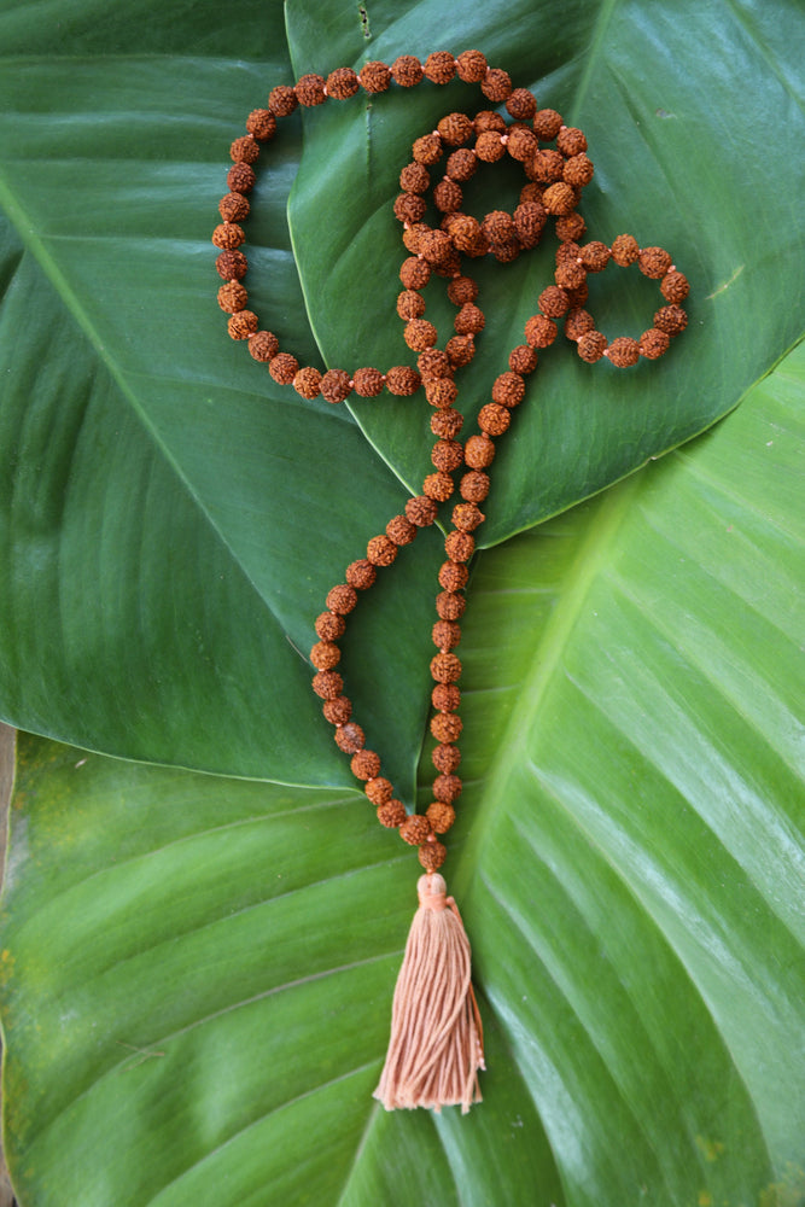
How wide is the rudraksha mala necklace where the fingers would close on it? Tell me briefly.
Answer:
Approximately 11.1cm.
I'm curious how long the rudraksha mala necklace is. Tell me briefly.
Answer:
About 27.7cm.
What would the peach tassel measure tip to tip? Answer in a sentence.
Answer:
I'd put the peach tassel at 6.2cm.
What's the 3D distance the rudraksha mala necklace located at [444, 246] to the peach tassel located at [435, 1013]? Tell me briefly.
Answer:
Looks like 20.1cm.
